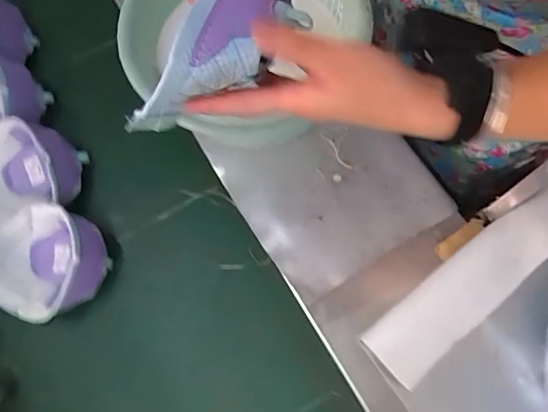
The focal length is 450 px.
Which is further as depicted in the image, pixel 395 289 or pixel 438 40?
pixel 395 289

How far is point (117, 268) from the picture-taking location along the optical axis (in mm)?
622

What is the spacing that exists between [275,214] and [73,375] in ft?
1.063

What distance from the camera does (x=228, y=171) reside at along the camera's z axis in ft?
2.063

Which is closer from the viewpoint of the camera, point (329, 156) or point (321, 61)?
point (321, 61)

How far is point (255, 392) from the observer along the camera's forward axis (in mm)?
565

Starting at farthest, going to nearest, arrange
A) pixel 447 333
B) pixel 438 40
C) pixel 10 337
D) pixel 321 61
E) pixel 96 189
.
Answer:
pixel 96 189, pixel 10 337, pixel 447 333, pixel 438 40, pixel 321 61

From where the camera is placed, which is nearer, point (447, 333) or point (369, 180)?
point (447, 333)

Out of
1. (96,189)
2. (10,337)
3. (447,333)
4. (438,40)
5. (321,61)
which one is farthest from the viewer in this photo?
(96,189)

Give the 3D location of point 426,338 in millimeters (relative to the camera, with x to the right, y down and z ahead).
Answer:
(182, 158, 529)

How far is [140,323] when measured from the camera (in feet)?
2.011

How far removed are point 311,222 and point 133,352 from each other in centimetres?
29.0

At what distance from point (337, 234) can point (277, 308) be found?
124mm

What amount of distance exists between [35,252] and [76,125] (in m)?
0.201

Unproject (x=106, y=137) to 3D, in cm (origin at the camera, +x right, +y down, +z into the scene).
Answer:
(-24.9, -10.3, 68.6)

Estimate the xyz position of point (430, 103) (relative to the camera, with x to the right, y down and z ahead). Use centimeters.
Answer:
(10.3, -6.7, 29.0)

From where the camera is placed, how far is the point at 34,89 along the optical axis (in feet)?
2.210

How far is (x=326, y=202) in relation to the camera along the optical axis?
60.2 cm

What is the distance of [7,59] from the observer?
2.203 feet

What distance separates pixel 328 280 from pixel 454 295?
0.510 ft

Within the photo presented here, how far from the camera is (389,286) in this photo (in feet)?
1.839

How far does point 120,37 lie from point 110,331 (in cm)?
37.5

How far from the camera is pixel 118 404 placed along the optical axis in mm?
579
